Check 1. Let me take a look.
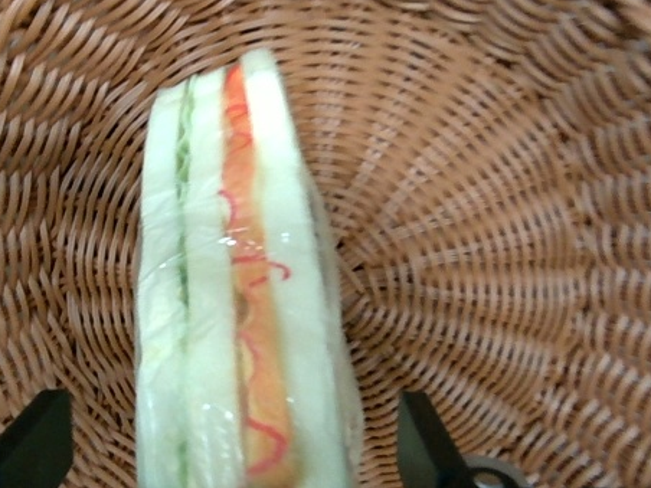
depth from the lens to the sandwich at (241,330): 5.4 inches.
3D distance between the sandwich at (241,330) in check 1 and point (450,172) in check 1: 4.7 inches.
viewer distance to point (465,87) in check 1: 8.4 inches.
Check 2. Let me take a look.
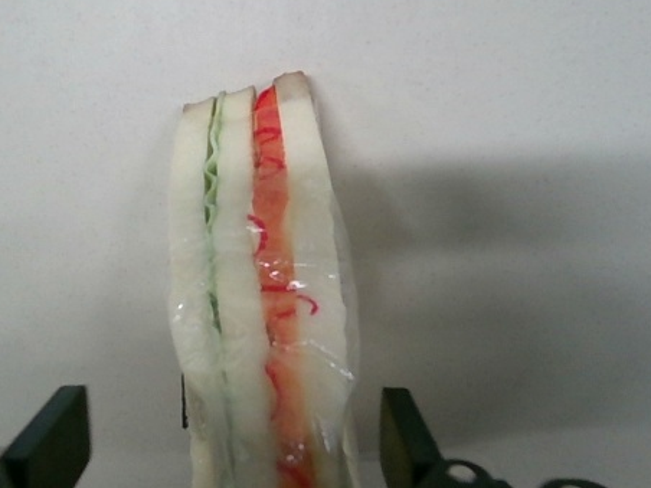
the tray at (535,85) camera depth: 7.5 inches.
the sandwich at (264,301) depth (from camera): 5.5 inches.
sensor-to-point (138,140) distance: 7.9 inches.
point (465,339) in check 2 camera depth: 8.5 inches.
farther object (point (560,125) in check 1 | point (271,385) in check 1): Point (560,125) in check 1.
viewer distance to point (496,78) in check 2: 7.5 inches.
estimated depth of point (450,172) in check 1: 8.7 inches.
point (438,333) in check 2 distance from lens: 8.5 inches.
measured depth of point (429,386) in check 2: 8.8 inches.
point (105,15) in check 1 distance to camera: 7.4 inches.
